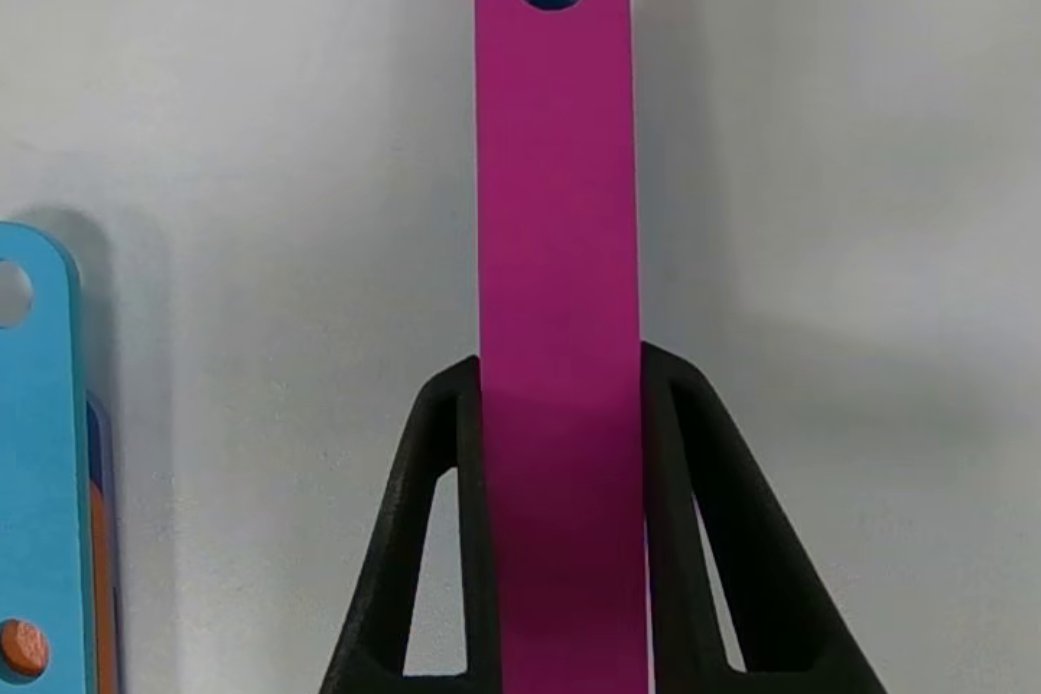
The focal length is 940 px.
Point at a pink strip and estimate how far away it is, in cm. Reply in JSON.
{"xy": [556, 257], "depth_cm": 11.8}
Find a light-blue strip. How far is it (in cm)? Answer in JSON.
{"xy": [13, 573], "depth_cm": 13.1}
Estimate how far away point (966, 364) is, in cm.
12.9
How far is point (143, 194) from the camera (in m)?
0.137
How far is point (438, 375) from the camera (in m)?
0.124
